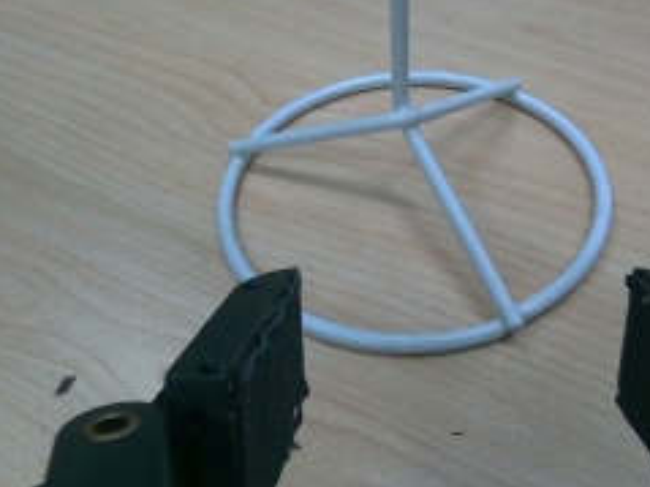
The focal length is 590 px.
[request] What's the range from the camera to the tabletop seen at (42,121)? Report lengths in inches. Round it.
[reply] 10
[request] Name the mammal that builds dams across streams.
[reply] The beaver
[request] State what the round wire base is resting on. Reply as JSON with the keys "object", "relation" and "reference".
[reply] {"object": "round wire base", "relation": "on", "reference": "wood-grain surface"}
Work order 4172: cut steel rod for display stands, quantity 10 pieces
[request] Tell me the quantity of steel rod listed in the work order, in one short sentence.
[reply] The work order lists 10 pieces of steel rod.
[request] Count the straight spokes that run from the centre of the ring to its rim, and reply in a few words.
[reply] Three spokes
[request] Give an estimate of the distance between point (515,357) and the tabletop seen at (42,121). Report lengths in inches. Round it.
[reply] 9
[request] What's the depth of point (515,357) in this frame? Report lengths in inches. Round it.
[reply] 6
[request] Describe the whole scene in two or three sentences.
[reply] A white wire stand with a round base and an upright rod rests on a light wood-grain surface. Two dark gripper fingers reach in from the lower part of the view, one at the left and one at the right edge. A few small dark scraps lie on the surface.
